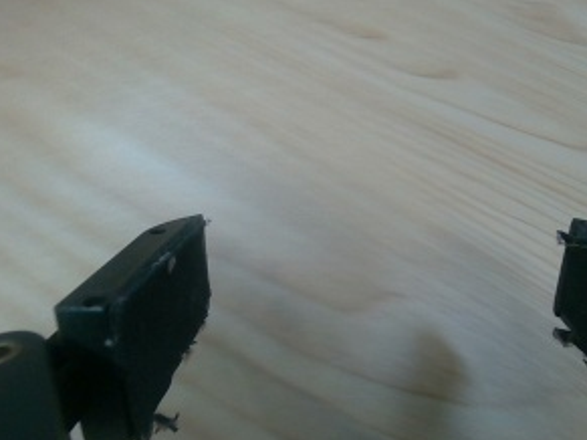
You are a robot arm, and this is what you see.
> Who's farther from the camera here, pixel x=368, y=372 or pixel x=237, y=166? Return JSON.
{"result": "pixel x=237, y=166"}
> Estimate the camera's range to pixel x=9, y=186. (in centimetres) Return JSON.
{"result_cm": 12.7}
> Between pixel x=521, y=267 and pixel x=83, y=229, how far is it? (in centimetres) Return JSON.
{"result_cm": 12.9}
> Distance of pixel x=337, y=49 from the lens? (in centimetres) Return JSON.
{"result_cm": 16.8}
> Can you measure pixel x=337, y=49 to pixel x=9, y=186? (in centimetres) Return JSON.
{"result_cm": 11.7}
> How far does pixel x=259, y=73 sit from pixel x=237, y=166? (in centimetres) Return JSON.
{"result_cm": 4.0}
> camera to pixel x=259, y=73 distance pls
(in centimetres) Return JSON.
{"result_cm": 15.7}
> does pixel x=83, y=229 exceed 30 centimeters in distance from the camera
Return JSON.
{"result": false}
